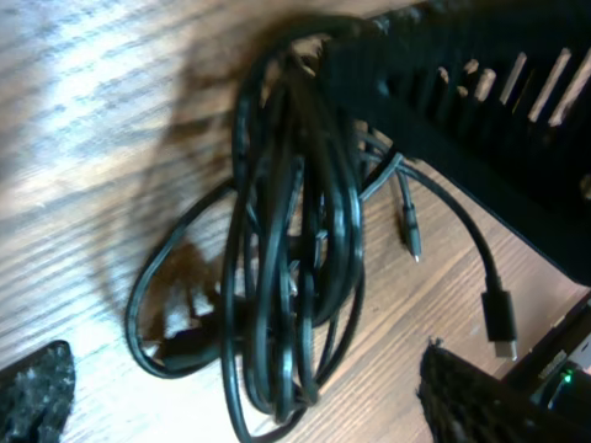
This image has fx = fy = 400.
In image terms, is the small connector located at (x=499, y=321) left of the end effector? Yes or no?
No
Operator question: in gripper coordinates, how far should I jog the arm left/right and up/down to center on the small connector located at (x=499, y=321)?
Right 9.7 cm, down 3.1 cm
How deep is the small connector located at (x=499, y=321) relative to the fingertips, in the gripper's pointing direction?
5.2 cm
